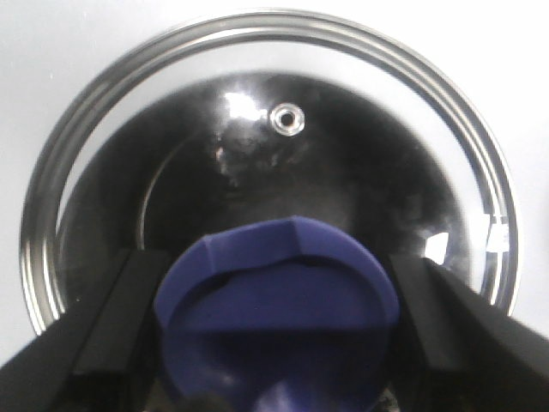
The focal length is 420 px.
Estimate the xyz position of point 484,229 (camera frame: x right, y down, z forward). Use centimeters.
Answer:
(11.9, 2.4, 24.2)

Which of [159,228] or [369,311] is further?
[159,228]

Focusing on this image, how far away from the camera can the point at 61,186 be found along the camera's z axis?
232 millimetres

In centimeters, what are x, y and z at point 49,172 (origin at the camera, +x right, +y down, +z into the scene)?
(-12.3, -0.8, 23.1)

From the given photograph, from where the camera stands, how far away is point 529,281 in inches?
10.54

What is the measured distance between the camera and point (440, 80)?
0.753ft

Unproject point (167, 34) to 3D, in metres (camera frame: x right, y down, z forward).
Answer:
(-0.060, -0.085, 0.236)

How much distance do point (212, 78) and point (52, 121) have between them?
0.097 metres

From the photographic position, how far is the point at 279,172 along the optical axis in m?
0.242

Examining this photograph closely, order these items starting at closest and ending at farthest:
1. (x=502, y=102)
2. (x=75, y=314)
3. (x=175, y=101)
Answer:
(x=75, y=314)
(x=175, y=101)
(x=502, y=102)

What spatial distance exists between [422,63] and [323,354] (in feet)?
0.623

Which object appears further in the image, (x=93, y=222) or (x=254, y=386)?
(x=93, y=222)

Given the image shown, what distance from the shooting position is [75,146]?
0.779 feet

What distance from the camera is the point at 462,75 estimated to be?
0.250 meters

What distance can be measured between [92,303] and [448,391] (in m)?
0.069

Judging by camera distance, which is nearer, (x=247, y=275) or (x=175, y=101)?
(x=247, y=275)

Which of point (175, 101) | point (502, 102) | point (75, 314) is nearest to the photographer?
point (75, 314)

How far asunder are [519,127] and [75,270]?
27.2cm

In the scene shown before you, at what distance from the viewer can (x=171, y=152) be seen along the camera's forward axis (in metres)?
0.237

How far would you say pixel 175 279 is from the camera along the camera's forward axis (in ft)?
0.290

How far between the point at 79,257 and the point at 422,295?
0.658ft

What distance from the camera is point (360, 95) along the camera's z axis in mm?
234

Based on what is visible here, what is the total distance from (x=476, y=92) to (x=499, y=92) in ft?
0.047
